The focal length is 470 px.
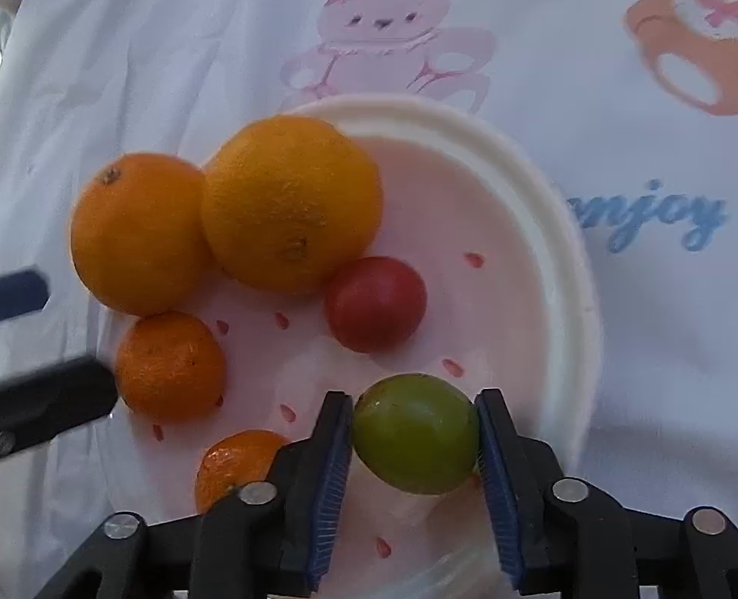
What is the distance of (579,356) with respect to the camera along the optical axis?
0.108m

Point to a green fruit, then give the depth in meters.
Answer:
(416, 432), 0.103 meters

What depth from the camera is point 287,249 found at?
0.466 feet

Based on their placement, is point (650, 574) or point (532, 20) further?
point (532, 20)

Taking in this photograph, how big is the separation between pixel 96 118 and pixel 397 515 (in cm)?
30.9

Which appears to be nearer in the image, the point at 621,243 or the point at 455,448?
the point at 455,448

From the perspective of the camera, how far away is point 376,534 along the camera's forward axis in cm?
13.4

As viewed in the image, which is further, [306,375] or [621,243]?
[306,375]

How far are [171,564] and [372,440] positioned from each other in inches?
2.15

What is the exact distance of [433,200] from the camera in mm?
159

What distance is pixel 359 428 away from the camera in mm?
110

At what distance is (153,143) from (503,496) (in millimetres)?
248

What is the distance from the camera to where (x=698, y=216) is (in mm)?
117

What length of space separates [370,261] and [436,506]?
78 mm

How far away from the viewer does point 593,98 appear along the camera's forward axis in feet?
0.469

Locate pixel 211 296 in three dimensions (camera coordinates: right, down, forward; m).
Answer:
(-0.067, -0.001, 0.190)

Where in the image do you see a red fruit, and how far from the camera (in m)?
(375, 302), 0.142 m

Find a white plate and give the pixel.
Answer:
[551, 268]

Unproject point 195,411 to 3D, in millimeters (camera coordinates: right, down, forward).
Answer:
(-67, 42, 166)

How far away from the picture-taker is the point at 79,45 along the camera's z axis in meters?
0.298
